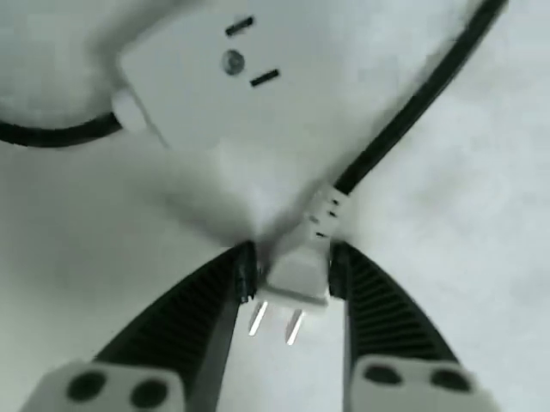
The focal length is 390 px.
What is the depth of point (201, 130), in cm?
10.2
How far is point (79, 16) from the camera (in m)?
0.094
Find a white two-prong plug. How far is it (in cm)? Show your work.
Location: (296, 278)
Endpoints: (270, 255), (328, 269)
Size in pixels = sqrt((328 - 270)^2 + (269 - 255)^2) = 60 px
Actual size ≈ 1.9 cm
Distance from the camera = focal length * actual size / size in pixels = 390 * 1.9 / 60 = 12.3 cm
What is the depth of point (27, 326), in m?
0.140
